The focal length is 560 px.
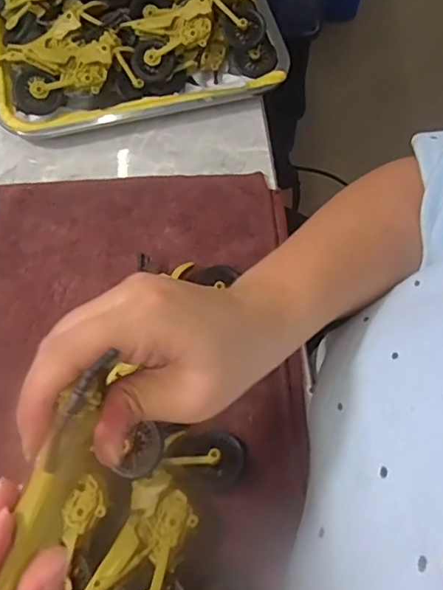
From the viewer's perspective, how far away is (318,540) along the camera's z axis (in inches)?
11.99

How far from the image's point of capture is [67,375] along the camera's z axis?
0.752 feet

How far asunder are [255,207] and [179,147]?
0.304 ft

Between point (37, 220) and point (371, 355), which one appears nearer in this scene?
point (371, 355)

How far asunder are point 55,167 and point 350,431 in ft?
1.06

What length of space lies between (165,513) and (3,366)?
0.15 meters

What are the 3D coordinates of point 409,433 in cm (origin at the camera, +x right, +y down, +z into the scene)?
(8.7, 6.3, 26.6)

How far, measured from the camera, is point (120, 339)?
0.23 meters

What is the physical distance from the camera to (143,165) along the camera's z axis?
0.47m

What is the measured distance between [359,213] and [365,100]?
5.211 ft

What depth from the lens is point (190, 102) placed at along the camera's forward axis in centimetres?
47.8

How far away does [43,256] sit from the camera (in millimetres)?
438

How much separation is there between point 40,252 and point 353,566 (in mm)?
302

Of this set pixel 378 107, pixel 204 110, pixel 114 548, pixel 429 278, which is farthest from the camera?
pixel 378 107

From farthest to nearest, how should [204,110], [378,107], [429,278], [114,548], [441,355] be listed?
[378,107], [204,110], [114,548], [429,278], [441,355]

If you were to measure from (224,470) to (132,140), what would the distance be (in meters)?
0.28

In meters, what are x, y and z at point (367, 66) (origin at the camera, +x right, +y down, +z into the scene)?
(0.467, -0.731, 1.701)

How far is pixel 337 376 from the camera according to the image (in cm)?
32.4

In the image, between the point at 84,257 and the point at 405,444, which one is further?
the point at 84,257

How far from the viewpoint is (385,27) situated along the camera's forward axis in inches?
63.44

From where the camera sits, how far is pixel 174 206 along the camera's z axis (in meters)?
0.45

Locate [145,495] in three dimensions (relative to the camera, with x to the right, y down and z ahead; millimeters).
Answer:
(-44, 117, 356)

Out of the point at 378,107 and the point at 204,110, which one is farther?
the point at 378,107
